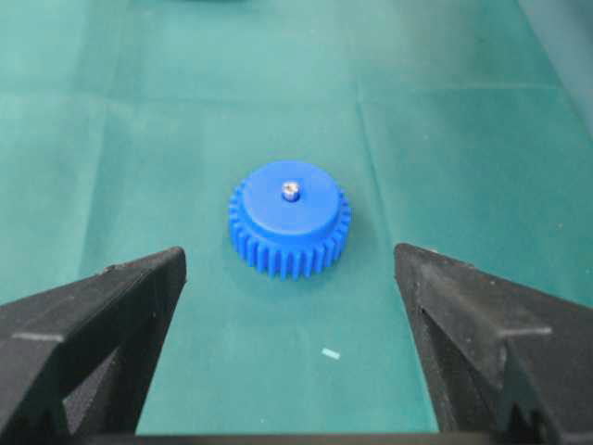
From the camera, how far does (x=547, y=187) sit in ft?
1.636

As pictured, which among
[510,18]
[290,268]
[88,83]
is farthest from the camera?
[510,18]

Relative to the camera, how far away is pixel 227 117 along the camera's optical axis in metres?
0.530

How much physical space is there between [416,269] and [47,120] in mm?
460

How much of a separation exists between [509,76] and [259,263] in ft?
1.081

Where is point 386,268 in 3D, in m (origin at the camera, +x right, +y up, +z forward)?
(0.069, -0.027, 0.443)

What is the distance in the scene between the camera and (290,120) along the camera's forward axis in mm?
530

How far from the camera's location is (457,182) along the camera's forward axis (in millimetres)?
498

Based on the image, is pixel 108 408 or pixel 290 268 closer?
pixel 108 408

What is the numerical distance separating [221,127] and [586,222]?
0.309 metres

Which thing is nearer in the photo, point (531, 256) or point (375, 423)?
point (375, 423)

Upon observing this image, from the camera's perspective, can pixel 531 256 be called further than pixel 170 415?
Yes

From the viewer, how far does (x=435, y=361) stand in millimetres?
131

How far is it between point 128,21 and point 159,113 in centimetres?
14.2

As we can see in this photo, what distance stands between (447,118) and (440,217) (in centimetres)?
11.7

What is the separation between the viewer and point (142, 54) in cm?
57.5

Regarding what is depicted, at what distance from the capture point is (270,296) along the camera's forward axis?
0.425 meters

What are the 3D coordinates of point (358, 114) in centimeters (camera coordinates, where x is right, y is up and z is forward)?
(5.9, 10.4, 54.0)

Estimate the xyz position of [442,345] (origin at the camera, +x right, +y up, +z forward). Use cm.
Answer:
(3.2, -2.5, 13.0)

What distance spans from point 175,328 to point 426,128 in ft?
0.929

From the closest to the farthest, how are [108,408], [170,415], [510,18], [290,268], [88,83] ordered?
[108,408] → [170,415] → [290,268] → [88,83] → [510,18]

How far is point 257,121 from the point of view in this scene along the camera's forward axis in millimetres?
528

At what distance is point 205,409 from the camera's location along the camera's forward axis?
372 mm
